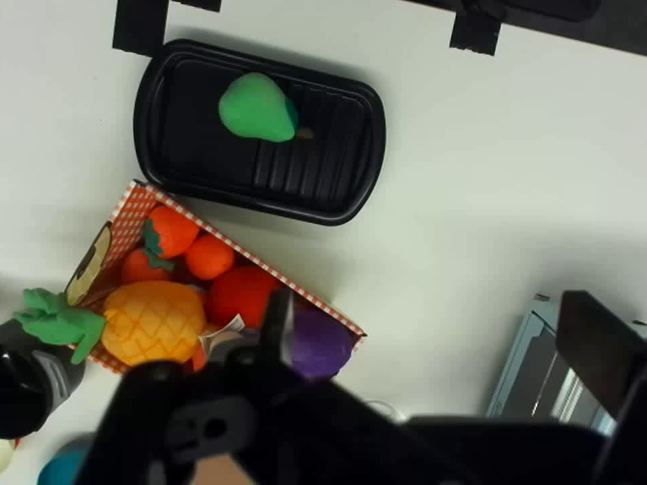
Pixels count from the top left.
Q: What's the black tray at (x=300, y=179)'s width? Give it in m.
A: 0.152
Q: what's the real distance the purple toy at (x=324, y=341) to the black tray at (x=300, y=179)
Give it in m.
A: 0.180
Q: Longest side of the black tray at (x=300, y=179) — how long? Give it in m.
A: 0.257
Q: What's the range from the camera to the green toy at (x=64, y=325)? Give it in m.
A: 0.439
